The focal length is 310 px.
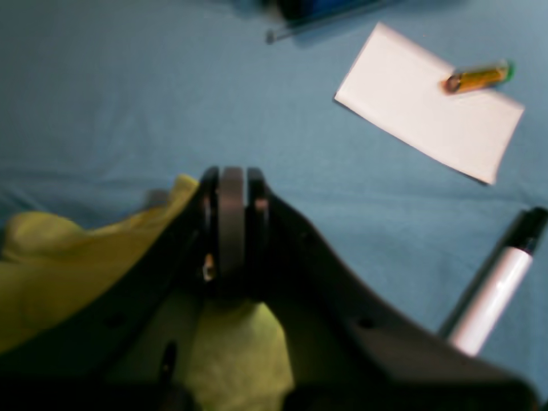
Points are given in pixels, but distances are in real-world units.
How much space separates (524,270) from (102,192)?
307 mm

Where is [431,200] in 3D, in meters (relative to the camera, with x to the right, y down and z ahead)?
(0.119, -0.004, 0.253)

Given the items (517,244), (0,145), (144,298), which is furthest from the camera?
(517,244)

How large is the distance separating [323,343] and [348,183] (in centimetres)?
19.0

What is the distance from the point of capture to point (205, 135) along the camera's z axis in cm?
23.0

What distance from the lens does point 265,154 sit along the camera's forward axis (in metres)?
0.236

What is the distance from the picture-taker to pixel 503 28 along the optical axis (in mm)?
295

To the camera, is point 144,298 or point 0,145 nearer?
point 144,298

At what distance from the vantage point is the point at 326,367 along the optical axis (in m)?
0.064

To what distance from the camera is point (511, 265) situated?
0.240 meters

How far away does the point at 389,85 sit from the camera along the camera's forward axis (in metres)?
0.264

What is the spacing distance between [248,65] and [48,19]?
16.0 cm

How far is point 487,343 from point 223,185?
0.246 meters

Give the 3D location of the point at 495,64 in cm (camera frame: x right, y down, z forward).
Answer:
(18.6, -12.0, 28.5)

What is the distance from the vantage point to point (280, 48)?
0.255m

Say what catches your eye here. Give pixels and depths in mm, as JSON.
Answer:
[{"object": "marker", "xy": [498, 290], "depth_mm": 235}, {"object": "white card", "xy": [428, 125], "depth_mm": 263}, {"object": "small yellow-green cylinder", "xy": [478, 77], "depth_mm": 268}]

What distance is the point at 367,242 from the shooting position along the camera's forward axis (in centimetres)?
23.8

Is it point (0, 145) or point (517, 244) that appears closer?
point (0, 145)
